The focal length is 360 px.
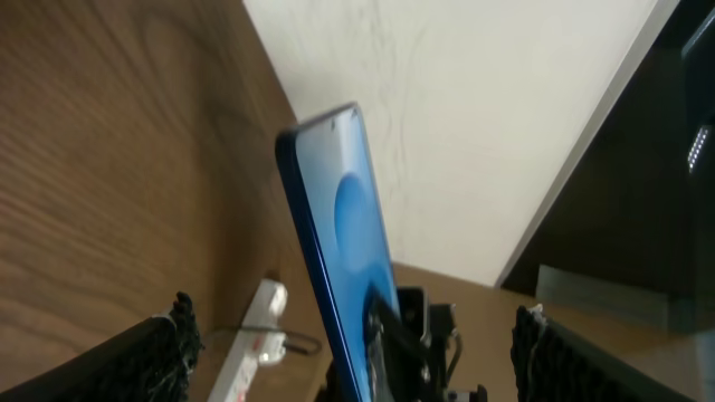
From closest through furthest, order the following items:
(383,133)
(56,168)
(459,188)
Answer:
(56,168) → (383,133) → (459,188)

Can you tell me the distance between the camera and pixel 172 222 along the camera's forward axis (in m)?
0.34

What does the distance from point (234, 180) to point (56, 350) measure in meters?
0.22

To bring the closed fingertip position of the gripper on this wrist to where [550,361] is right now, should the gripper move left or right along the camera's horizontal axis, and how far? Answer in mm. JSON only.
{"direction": "right", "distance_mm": 42}

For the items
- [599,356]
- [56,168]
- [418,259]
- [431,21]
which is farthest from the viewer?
[418,259]

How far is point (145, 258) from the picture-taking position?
1.065 ft

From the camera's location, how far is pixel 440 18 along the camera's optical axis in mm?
310

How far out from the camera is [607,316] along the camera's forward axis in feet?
2.62

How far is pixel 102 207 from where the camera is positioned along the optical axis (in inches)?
10.79

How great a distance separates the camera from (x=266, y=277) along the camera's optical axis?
21.45 inches

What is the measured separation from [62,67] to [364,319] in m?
0.24

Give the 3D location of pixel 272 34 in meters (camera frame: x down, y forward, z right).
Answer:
(-0.182, 0.393, -0.096)

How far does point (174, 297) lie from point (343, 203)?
29.8 cm

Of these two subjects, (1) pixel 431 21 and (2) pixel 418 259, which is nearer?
(1) pixel 431 21

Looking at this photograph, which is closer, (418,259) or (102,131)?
(102,131)

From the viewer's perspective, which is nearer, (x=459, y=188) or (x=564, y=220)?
(x=459, y=188)

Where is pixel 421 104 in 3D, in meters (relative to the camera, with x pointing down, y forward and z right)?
(-0.110, 0.413, 0.070)

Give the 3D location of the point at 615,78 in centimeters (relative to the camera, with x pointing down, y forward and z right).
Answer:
(-10.5, 30.8, 21.8)

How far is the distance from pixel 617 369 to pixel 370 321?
0.12m

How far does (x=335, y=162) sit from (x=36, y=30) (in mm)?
207

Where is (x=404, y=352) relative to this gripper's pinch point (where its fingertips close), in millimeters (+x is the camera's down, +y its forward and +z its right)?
(44, 91, 24)

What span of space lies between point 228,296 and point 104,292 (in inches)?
7.14

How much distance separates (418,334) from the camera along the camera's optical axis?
25.5 centimetres

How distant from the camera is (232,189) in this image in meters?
0.42

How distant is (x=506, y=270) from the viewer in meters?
0.76

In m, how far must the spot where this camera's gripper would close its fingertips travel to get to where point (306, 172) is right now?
0.06

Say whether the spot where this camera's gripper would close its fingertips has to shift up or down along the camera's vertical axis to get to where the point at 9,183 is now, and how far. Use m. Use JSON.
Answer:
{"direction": "up", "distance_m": 0.044}
